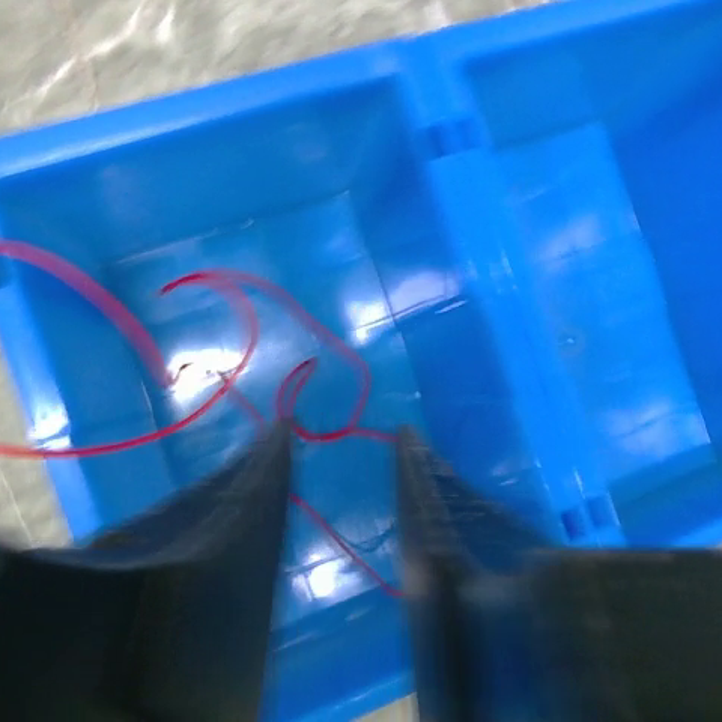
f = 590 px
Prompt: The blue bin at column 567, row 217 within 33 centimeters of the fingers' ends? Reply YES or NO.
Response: YES

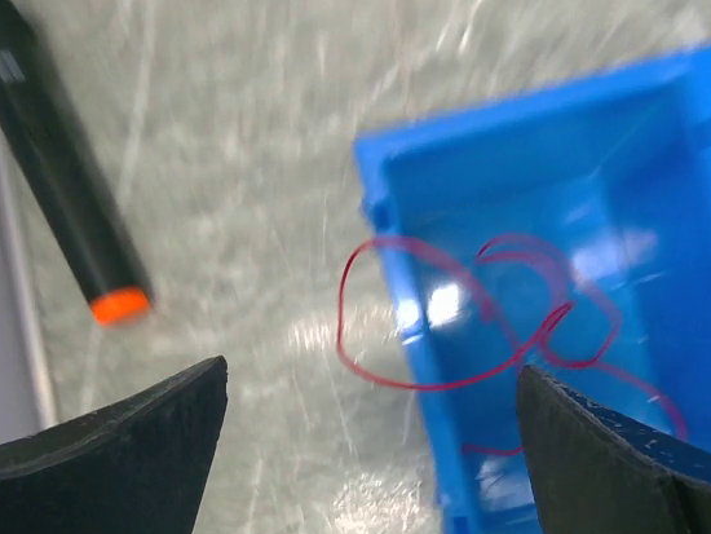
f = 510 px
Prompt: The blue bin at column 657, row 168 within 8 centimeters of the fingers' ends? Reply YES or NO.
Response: NO

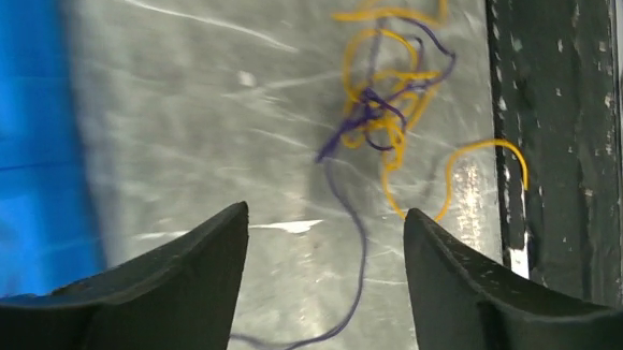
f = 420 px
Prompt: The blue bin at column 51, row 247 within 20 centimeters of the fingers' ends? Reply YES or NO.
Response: YES

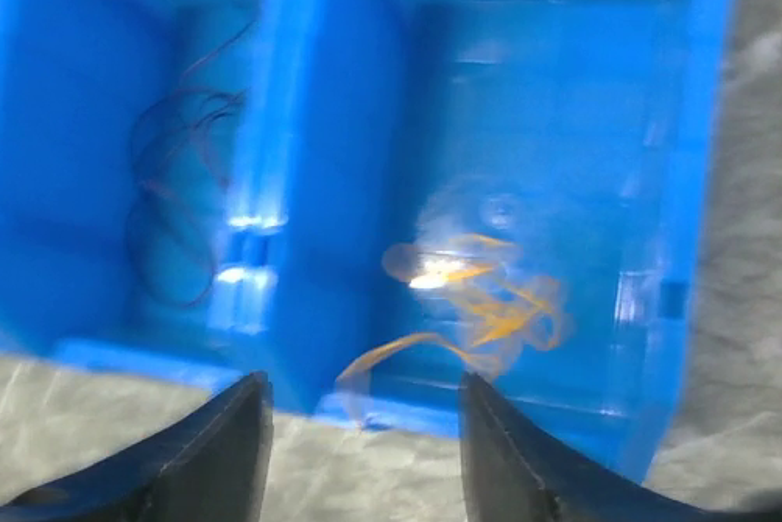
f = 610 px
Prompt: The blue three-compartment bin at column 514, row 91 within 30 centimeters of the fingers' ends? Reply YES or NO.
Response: YES

